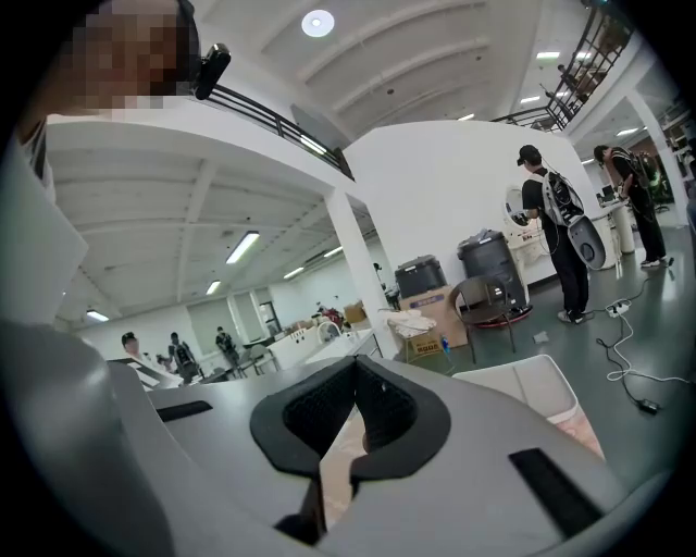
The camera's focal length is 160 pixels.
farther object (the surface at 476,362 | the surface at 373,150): the surface at 373,150
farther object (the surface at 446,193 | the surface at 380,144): the surface at 380,144
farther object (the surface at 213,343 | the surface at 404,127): the surface at 213,343
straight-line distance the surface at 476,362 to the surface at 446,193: 217 cm
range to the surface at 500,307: 113 cm
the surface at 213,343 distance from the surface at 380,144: 630 cm
